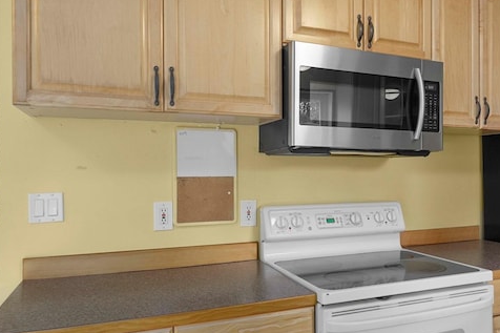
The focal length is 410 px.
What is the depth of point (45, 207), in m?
1.531
